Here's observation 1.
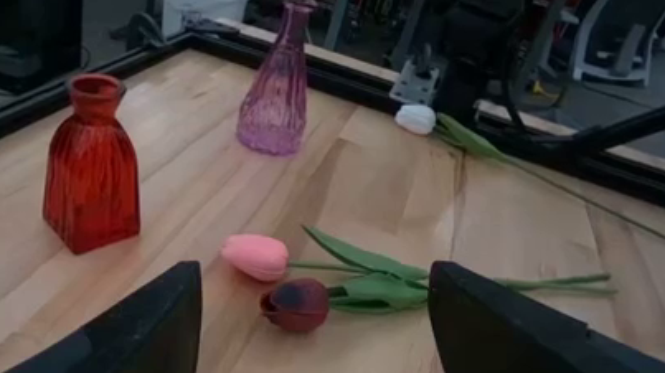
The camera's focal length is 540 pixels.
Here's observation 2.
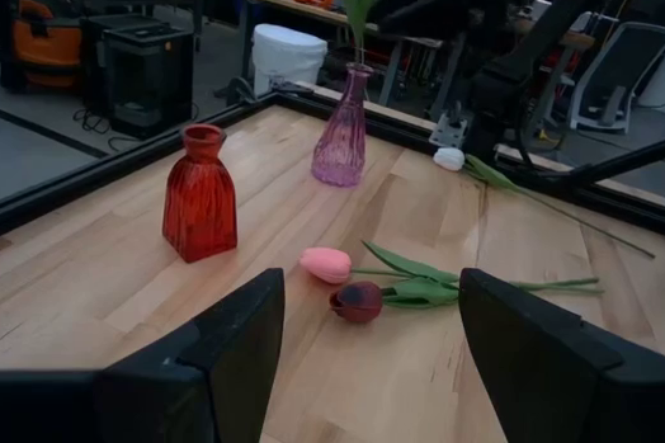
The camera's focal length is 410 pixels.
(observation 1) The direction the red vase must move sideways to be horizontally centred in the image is right.
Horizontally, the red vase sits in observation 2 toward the left.
